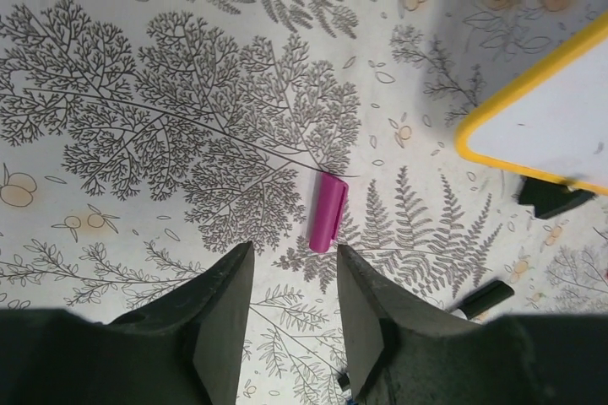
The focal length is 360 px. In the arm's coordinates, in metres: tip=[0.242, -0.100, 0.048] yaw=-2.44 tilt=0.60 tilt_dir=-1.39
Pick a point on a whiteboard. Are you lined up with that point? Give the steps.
Whiteboard: pixel (572, 132)
Where the gripper would land if it went straight down: (268, 215)
Error right in the image ≈ 0.137 m
Error up in the image ≈ 0.044 m
Image right, in the arm's axes = (cos(yaw), sin(yaw)) = (cos(-2.44), sin(-2.44)) = (-0.764, -0.645)
Image up, in the arm's axes = (-sin(yaw), cos(yaw)) = (0.645, -0.764)
Move = error right * image right + error up * image up = 0.137 * (-0.764, -0.645) + 0.044 * (0.645, -0.764) = (-0.076, -0.122) m
Goal = tip + move = (0.242, -0.100) + (-0.076, -0.122) = (0.166, -0.222) m
Distance to move = sqrt((-0.076)^2 + (-0.122)^2) = 0.144 m
Lined up (within 0.02 m)? 0.144 >= 0.02, so no
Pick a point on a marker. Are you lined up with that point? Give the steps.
Marker: pixel (333, 187)
Where the gripper would land if it went straight down: (268, 215)
Error right in the image ≈ 0.033 m
Error up in the image ≈ 0.014 m
Image right, in the arm's axes = (cos(yaw), sin(yaw)) = (cos(-2.44), sin(-2.44)) = (-0.764, -0.645)
Image up, in the arm's axes = (-sin(yaw), cos(yaw)) = (0.645, -0.764)
Move = error right * image right + error up * image up = 0.033 * (-0.764, -0.645) + 0.014 * (0.645, -0.764) = (-0.016, -0.032) m
Goal = tip + move = (0.242, -0.100) + (-0.016, -0.032) = (0.226, -0.132) m
Distance to move = sqrt((-0.016)^2 + (-0.032)^2) = 0.036 m
Lined up (within 0.02 m)? 0.036 >= 0.02, so no
